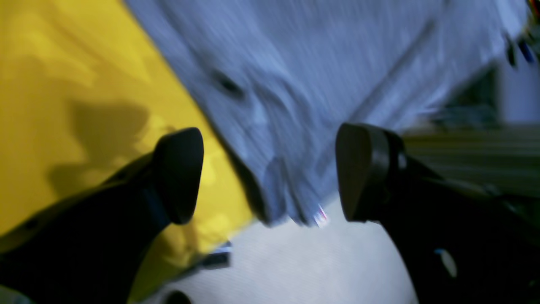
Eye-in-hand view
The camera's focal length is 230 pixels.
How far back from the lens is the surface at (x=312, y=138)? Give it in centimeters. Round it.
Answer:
22
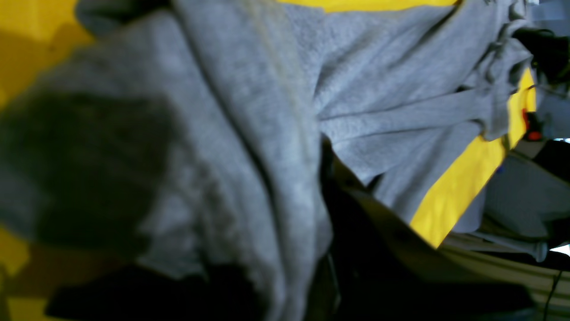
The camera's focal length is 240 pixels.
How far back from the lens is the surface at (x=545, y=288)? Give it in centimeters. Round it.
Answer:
28
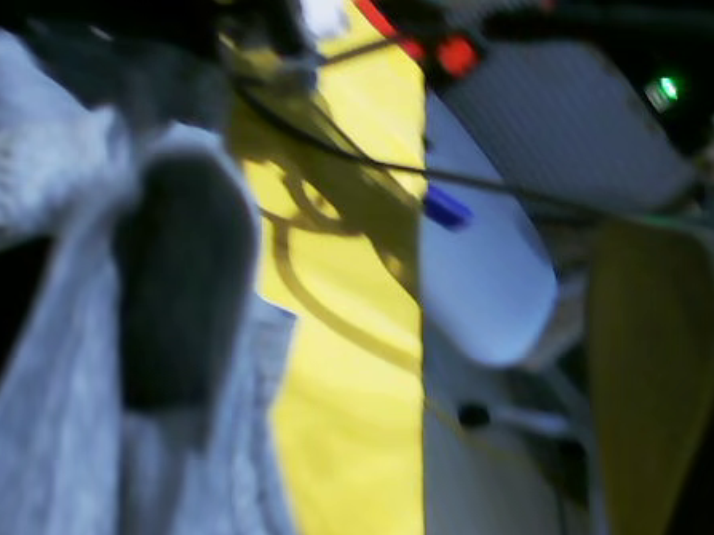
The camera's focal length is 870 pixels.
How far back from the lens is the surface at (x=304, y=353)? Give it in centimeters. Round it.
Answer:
30
